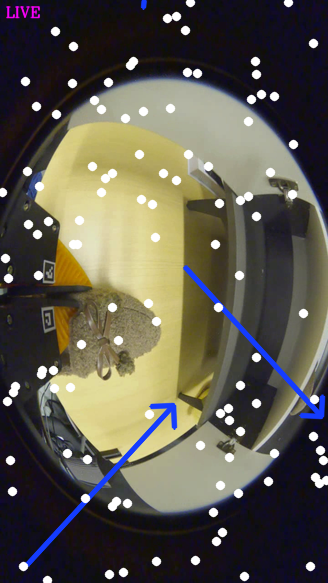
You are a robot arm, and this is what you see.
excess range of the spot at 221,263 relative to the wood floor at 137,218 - 0.148m
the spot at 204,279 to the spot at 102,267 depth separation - 0.131m
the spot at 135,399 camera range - 0.235m
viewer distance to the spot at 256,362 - 0.333m
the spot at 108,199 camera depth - 0.161m
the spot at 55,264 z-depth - 0.068m
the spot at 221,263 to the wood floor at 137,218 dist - 0.264m
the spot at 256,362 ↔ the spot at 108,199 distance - 0.584m
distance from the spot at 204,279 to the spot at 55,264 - 0.301m
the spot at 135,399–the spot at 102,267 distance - 0.261m
